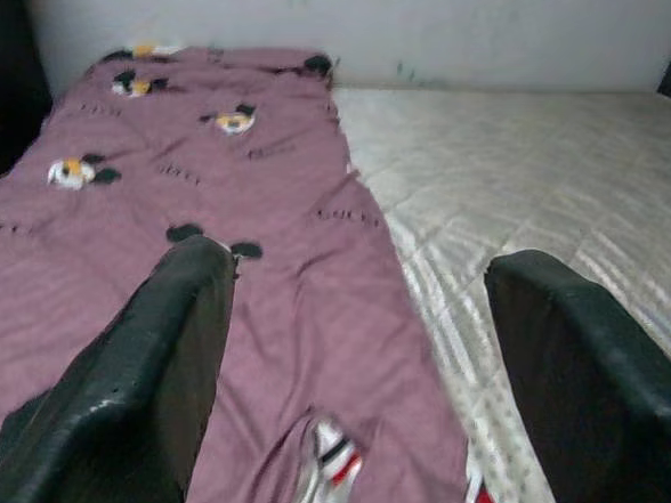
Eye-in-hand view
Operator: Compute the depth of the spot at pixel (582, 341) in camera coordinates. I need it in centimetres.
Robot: The camera sees the spot at pixel (582, 341) at a depth of 6.8 centimetres.
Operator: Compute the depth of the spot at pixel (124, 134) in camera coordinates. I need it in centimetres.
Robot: The camera sees the spot at pixel (124, 134) at a depth of 89.2 centimetres.
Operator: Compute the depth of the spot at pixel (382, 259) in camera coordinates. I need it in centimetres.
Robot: The camera sees the spot at pixel (382, 259) at a depth of 65.9 centimetres.
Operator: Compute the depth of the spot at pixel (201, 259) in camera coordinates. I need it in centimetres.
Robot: The camera sees the spot at pixel (201, 259) at a depth of 8.5 centimetres.
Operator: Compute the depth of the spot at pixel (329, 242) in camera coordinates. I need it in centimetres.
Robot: The camera sees the spot at pixel (329, 242) at a depth of 67.1 centimetres.
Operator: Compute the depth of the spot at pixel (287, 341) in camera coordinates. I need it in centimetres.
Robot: The camera sees the spot at pixel (287, 341) at a depth of 52.3 centimetres.
